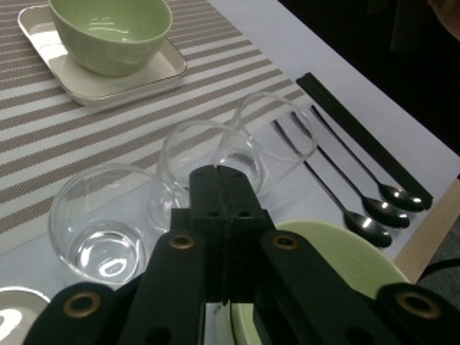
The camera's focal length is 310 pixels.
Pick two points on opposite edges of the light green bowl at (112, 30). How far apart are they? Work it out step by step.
Physical span ≈ 9.7 cm
Edges: (61, 38), (164, 38)
Span in the image = 164 - 61 = 103 px
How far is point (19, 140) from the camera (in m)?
0.272
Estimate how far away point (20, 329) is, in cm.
19.4
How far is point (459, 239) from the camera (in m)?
1.429
